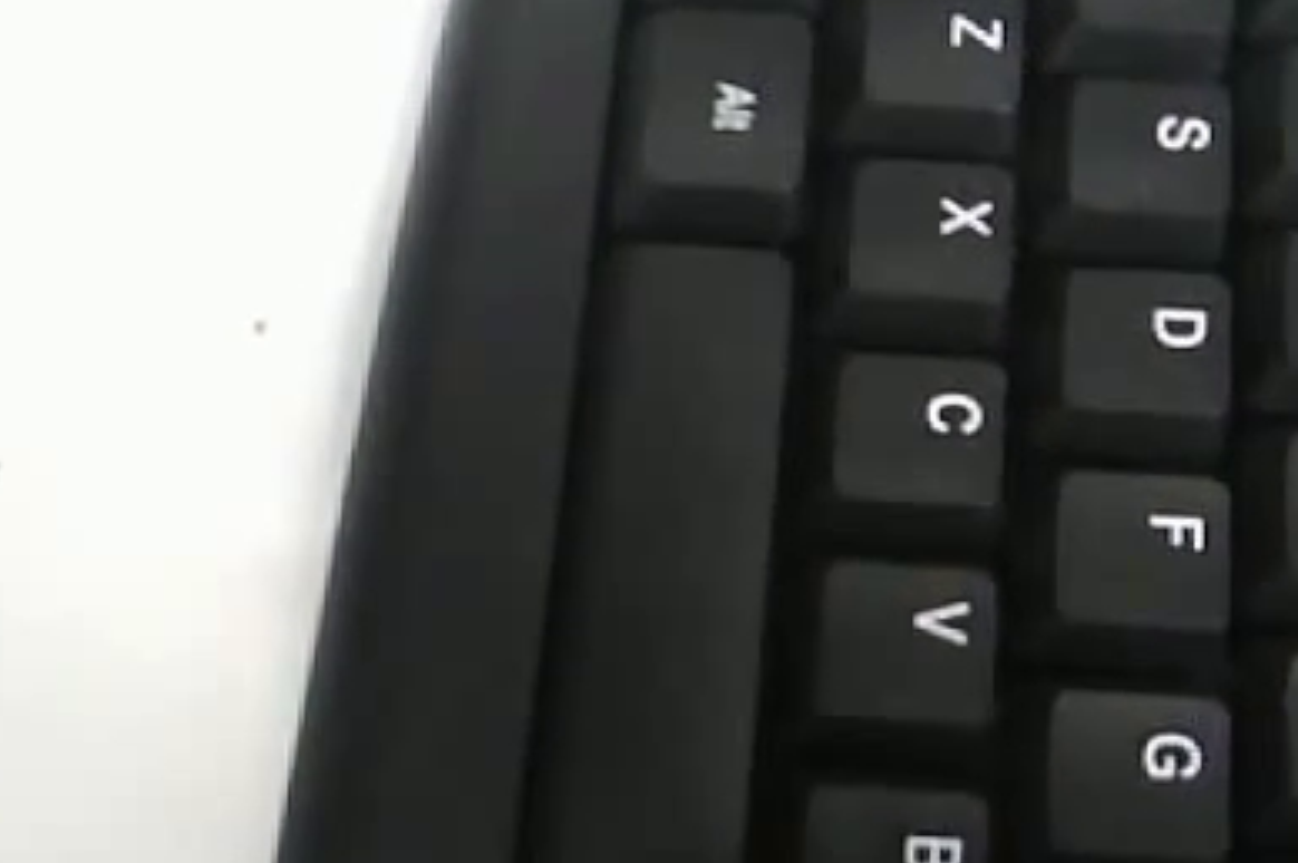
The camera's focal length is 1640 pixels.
[request] is the key at (714, 112) thinner than 0.03 metres across
[reply] Yes
[request] What is the distance between the key at (714, 112) and the keyboard at (1199, 449), measured point to point? Give it in metres.
[reply] ~0.053 metres
